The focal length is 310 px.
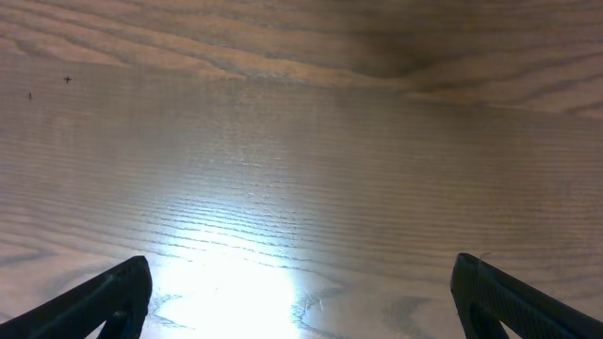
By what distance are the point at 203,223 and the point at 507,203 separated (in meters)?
0.276

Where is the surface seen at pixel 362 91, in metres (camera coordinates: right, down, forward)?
(0.056, -0.067, 0.269)

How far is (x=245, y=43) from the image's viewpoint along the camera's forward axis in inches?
10.57

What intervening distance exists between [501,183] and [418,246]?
0.304 feet

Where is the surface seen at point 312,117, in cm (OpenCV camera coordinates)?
(1.2, -4.5, 27.2)

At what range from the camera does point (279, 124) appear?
0.896 ft

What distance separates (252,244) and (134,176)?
0.126 metres

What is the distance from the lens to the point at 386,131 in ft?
0.889

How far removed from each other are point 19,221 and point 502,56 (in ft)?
1.529

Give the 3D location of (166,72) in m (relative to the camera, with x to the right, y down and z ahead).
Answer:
(-0.118, -0.085, 0.272)

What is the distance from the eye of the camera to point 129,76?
10.75 inches

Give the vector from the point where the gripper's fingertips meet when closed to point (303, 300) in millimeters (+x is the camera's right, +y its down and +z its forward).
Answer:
(5, 89, 190)

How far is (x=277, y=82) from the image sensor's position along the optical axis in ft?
0.887

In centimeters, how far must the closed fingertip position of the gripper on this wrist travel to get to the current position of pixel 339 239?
19.1

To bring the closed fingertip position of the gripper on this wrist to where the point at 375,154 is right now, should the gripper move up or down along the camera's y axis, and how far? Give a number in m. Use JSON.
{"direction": "up", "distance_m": 0.047}

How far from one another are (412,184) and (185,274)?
22.5 cm

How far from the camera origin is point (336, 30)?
0.266 metres

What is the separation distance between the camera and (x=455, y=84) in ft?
0.874

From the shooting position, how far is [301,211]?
0.278 m

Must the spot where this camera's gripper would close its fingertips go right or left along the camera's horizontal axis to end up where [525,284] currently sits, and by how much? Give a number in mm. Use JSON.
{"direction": "right", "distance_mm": 54}

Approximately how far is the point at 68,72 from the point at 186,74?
0.108m

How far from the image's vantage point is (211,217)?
0.281 metres
